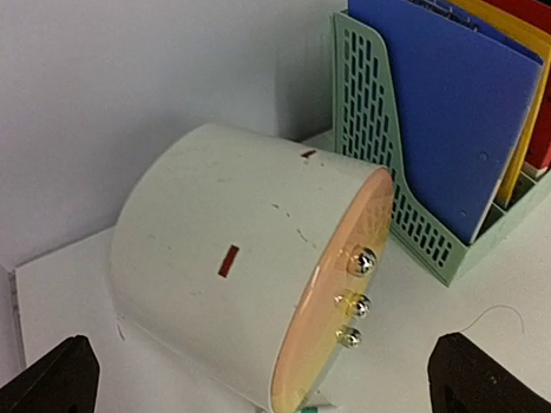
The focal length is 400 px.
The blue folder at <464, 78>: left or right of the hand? Relative to my fingers, the blue folder at <464, 78> is on my right.
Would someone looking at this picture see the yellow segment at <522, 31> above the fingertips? Yes.
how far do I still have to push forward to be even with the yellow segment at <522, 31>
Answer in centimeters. Counting only the direction the gripper points, the yellow segment at <522, 31> is ahead of the jaw tips by 25.9 centimeters.
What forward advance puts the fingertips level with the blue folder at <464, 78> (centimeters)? Looking down the gripper's axis, the fingertips are behind the blue folder at <464, 78> by 28.0 centimeters.
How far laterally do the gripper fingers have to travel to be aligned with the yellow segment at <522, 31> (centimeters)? The side-to-side move that centers the gripper on the yellow segment at <522, 31> is 23.5 centimeters to the right.
